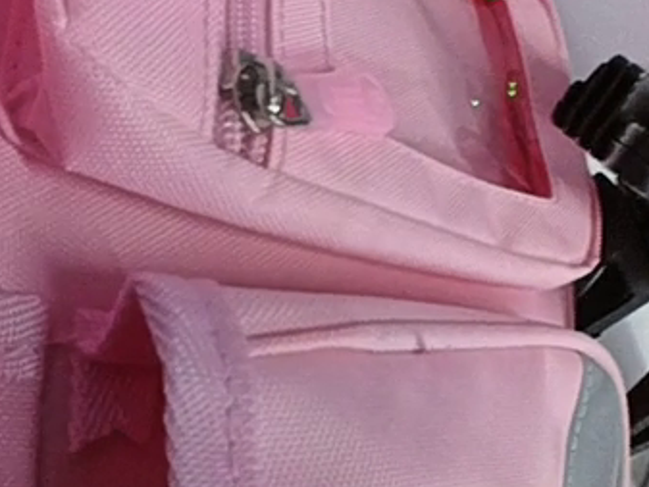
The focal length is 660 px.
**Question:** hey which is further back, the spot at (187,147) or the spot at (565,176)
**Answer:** The spot at (565,176).

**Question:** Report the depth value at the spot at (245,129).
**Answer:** 100 mm.

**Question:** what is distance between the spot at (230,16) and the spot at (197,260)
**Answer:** 41 mm.

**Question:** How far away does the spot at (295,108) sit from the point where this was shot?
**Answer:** 105 mm.

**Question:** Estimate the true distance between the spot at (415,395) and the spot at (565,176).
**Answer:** 91 mm.

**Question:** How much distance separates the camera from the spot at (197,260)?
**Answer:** 103 mm.

